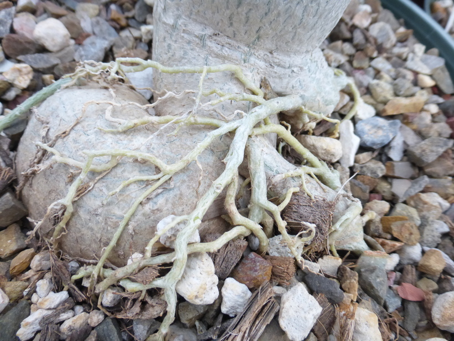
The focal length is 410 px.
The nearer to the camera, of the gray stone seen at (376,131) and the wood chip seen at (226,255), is the wood chip.
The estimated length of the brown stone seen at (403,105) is 3.0 cm.
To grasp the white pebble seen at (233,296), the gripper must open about 1.6 cm.
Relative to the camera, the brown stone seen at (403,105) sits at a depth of 27.3 cm.
